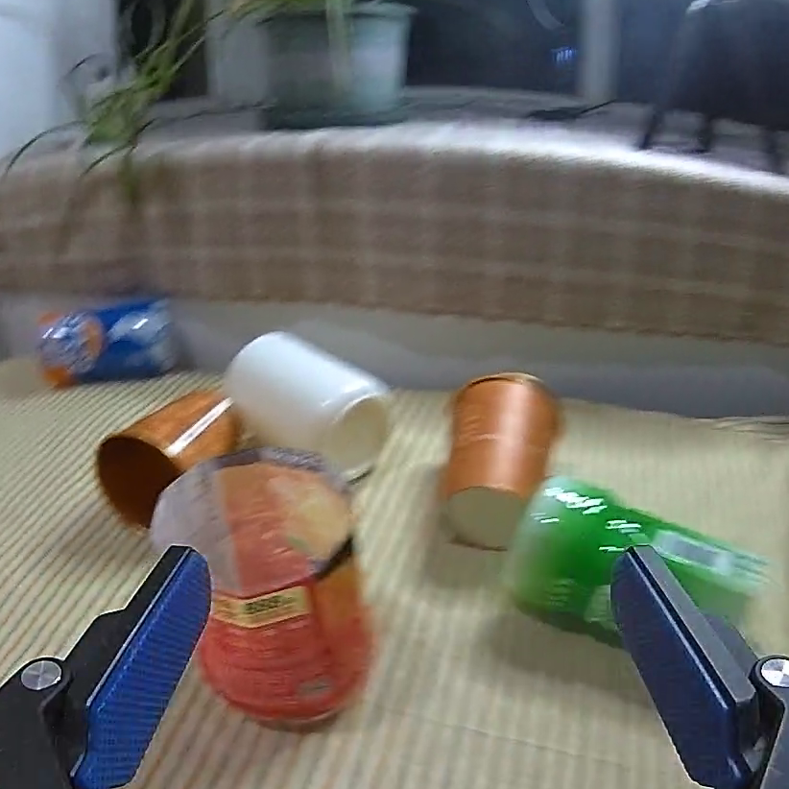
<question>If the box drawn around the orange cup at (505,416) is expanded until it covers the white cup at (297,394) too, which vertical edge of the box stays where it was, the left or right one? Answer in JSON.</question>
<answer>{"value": "right"}</answer>
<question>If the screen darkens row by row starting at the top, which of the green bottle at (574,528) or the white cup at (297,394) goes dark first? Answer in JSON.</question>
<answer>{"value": "the white cup"}</answer>
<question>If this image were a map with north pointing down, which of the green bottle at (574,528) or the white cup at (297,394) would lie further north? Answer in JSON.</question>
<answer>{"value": "the green bottle"}</answer>
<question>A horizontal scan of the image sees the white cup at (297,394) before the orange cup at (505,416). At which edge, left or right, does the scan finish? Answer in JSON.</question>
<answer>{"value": "right"}</answer>
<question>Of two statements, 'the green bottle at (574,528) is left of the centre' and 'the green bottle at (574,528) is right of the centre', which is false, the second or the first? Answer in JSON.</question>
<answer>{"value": "the first"}</answer>
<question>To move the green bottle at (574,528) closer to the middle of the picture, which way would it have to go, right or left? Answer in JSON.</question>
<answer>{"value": "left"}</answer>
